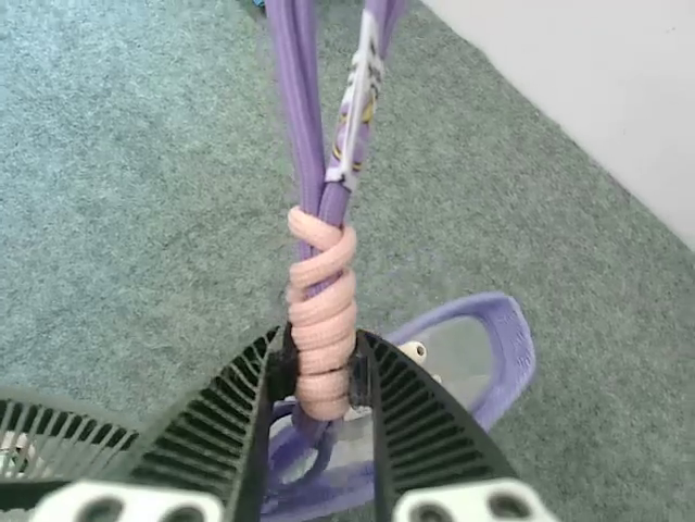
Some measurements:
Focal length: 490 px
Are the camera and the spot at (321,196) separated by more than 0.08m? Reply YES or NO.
YES

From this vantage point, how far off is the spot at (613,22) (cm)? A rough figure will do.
about 39cm

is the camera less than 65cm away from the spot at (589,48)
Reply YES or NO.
YES

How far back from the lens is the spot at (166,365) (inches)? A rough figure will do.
about 13in

